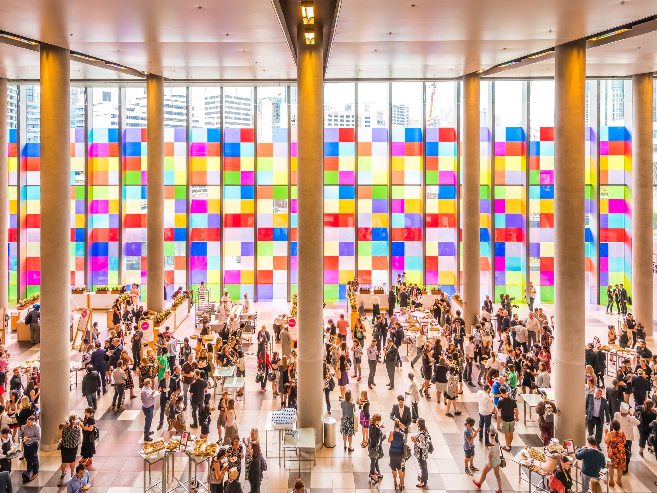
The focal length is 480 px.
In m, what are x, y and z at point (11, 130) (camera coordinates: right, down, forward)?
(-13.55, -4.94, 21.13)

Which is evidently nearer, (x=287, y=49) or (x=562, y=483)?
(x=562, y=483)

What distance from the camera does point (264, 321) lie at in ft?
60.0

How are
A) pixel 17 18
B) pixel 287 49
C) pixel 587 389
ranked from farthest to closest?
pixel 287 49, pixel 587 389, pixel 17 18

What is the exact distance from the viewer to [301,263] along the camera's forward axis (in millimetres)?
10037

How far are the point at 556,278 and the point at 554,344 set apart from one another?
265cm

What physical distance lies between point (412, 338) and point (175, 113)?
46.4ft

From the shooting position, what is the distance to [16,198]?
2130 centimetres

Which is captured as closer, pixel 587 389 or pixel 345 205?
pixel 587 389

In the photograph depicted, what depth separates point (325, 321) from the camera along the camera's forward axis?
1726 centimetres

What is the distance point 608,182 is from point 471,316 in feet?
30.3

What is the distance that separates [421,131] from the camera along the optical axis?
20.7 m

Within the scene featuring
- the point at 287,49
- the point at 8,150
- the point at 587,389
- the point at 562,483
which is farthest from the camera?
the point at 8,150

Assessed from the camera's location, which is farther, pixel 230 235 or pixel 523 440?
pixel 230 235

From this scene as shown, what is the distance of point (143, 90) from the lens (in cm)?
2112

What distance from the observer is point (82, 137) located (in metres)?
21.3

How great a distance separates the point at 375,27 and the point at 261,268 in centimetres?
1279

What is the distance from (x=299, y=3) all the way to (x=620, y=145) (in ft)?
56.4

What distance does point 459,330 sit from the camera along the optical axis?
13885mm

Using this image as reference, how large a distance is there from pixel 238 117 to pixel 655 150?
1793 centimetres

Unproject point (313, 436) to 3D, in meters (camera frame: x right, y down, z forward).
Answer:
(-0.27, 3.57, 9.11)

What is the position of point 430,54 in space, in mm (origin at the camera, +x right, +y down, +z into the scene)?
(2879, -5398, 13554)

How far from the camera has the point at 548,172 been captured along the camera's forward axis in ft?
67.5
